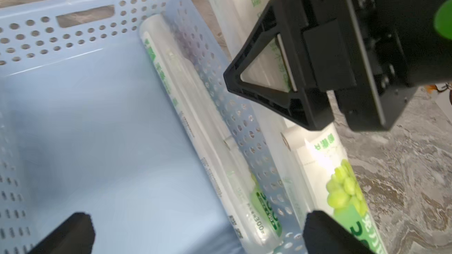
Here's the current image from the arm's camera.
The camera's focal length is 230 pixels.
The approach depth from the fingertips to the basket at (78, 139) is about 16.3 cm.
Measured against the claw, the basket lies left.
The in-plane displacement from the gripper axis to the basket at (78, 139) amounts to 14.4 cm to the left and 8.0 cm down.
